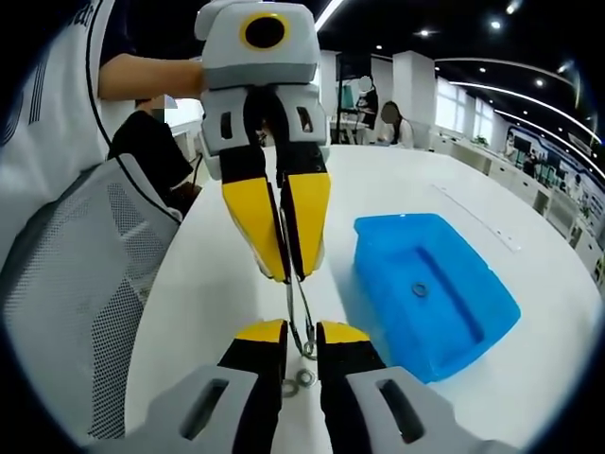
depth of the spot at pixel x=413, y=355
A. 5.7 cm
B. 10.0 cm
B

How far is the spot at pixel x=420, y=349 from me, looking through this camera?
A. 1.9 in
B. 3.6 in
B

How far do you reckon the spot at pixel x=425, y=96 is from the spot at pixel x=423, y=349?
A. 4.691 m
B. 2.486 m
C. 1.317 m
A

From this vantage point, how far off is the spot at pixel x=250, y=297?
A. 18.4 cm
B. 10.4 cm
A

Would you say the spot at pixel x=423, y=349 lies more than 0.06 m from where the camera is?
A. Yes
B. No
A

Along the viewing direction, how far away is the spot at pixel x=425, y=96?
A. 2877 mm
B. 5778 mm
A

